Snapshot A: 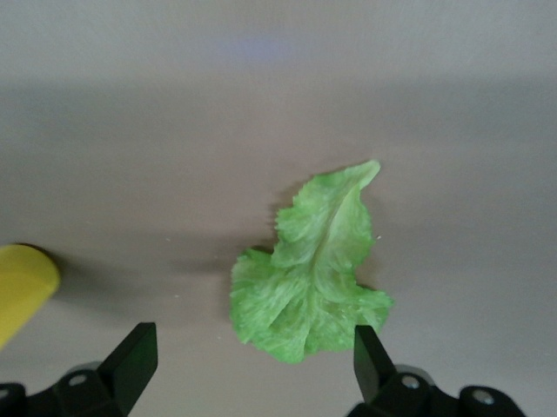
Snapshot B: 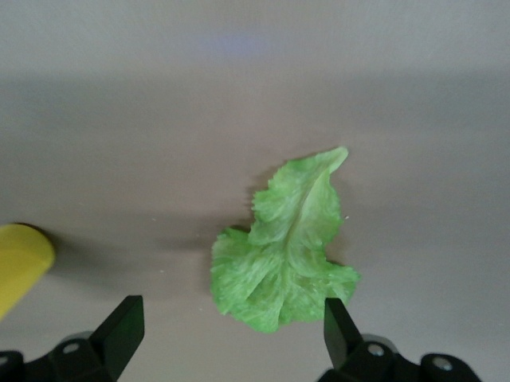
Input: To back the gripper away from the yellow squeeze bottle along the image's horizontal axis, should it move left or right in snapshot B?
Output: right
